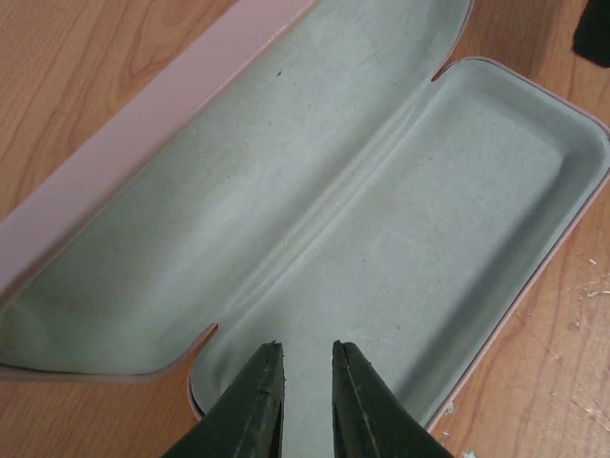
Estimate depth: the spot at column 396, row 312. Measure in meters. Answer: From the viewpoint of this photo, the spot at column 396, row 312 is 0.132 m away.
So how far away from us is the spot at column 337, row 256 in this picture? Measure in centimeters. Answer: The camera is separated from the spot at column 337, row 256 by 13.9 cm.
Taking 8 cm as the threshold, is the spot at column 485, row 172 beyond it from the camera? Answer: Yep.
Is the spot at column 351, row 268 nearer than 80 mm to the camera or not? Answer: Nope.
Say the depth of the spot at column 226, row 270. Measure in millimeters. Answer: The estimated depth of the spot at column 226, row 270 from the camera is 129 mm.
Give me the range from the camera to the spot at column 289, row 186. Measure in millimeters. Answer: The spot at column 289, row 186 lies at roughly 132 mm from the camera.
